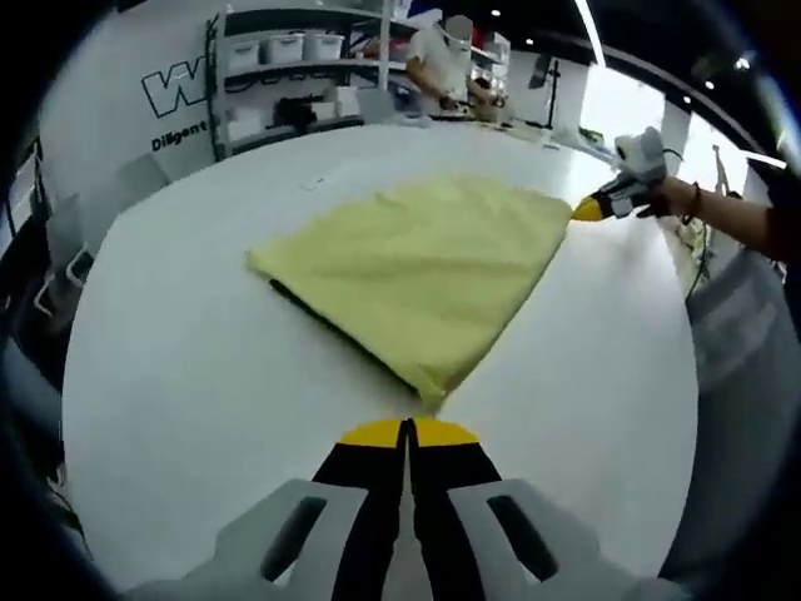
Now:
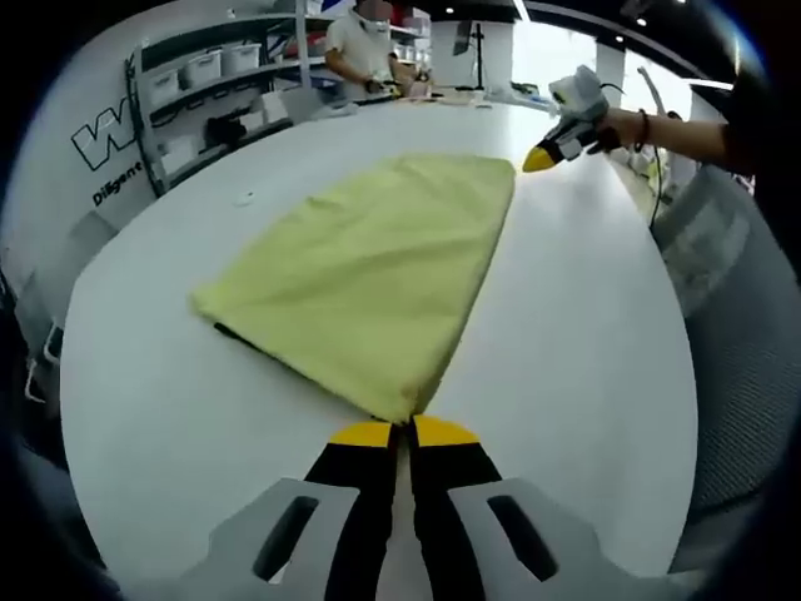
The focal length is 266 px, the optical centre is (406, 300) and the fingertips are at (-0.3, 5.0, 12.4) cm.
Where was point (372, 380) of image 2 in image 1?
[411, 361]
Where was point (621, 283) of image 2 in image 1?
[646, 343]
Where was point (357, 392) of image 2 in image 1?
[398, 367]
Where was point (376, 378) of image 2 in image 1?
[414, 361]
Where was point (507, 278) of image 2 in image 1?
[544, 308]
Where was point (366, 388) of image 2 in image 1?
[405, 367]
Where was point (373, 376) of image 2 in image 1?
[412, 358]
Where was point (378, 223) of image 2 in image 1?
[436, 230]
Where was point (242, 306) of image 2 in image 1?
[298, 271]
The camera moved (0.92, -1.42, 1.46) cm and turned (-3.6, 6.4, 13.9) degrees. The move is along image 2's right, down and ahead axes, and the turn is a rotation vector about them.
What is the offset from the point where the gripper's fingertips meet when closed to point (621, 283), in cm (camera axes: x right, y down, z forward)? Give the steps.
Match in image 1: (646, 343)
Lens distortion: too large to triangulate
Depth ~ 18.4 cm
Right of the camera ~ 19.7 cm
Down from the camera ~ -1.5 cm
From the fingertips = (right, down, depth) - fingertips = (19.7, -1.5, 18.4) - (-0.3, 5.0, 12.4) = (20.0, -6.5, 6.0) cm
Between the fingers? no
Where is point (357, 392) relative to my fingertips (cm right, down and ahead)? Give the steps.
Match in image 1: (398, 367)
Lens distortion: too large to triangulate
Depth ~ 13.0 cm
Right of the camera ~ -2.5 cm
Down from the camera ~ 4.8 cm
From the fingertips = (right, down, depth) - fingertips = (-2.5, 4.8, 13.0) - (-0.3, 5.0, 12.4) = (-2.2, -0.2, 0.6) cm
Between the fingers? maybe
